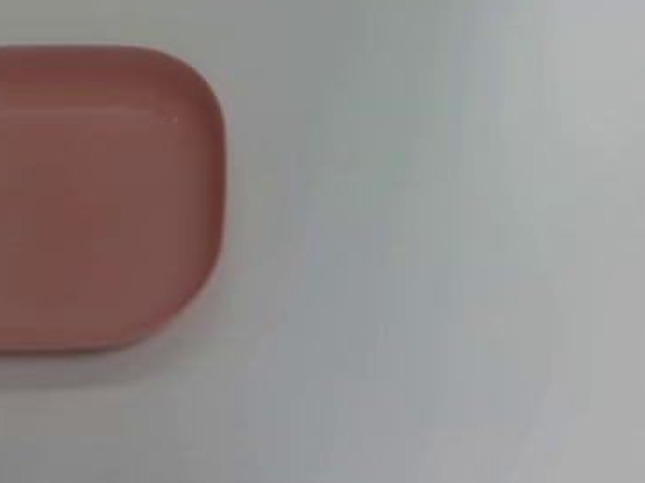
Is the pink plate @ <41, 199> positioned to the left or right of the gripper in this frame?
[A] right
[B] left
[B]
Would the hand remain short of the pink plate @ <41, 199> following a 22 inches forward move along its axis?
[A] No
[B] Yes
[A]
